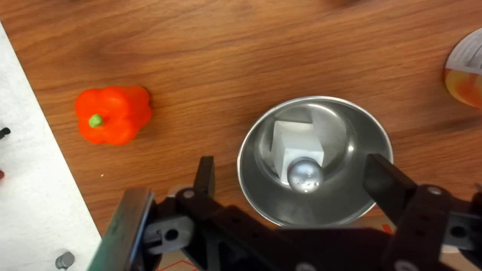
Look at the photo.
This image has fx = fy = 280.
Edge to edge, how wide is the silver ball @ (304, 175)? 2.4 cm
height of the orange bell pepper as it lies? 7.2 cm
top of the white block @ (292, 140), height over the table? 6.9 cm
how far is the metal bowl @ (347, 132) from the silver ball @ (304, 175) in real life 9.1 cm
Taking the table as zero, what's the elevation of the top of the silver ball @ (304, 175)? 8.2 cm
